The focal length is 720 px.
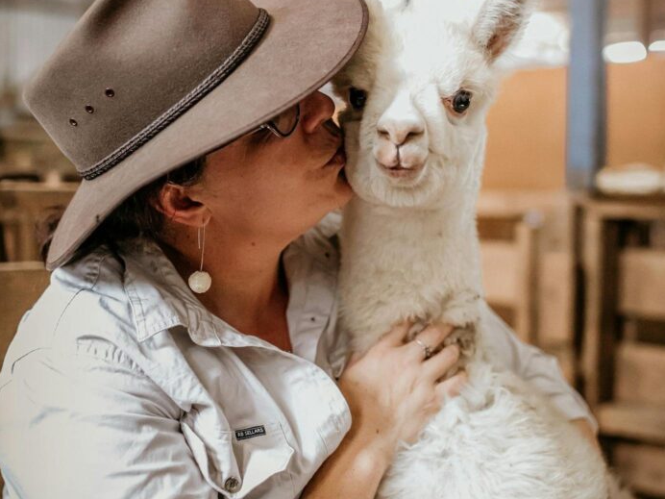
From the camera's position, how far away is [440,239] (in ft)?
4.30

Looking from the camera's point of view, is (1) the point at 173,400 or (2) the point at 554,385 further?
(2) the point at 554,385

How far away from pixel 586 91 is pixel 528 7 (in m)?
1.95

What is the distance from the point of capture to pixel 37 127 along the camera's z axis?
501 cm

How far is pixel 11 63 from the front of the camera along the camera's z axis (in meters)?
4.92

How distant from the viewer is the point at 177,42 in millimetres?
1016

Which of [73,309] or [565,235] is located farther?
[565,235]

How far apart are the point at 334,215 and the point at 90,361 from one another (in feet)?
2.26

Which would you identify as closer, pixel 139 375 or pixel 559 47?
pixel 139 375

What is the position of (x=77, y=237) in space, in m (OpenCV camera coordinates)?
(-0.36, -0.02, 1.02)

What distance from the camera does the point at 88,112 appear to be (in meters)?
1.04

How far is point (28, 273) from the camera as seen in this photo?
145 centimetres

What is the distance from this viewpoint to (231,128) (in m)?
0.96

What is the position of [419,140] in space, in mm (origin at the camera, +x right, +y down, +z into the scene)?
(131, -164, 1085)

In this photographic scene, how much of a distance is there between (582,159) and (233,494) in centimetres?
243

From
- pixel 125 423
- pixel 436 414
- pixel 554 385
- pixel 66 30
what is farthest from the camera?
pixel 66 30

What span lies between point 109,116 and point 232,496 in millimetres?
574

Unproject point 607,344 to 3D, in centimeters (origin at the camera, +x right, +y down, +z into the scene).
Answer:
(109, 38, 285)

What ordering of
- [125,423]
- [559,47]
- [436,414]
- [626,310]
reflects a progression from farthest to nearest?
1. [559,47]
2. [626,310]
3. [436,414]
4. [125,423]

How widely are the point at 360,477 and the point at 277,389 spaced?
190 millimetres

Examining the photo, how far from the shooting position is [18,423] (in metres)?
1.02

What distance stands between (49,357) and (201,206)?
0.33 metres

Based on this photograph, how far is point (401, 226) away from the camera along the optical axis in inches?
50.7
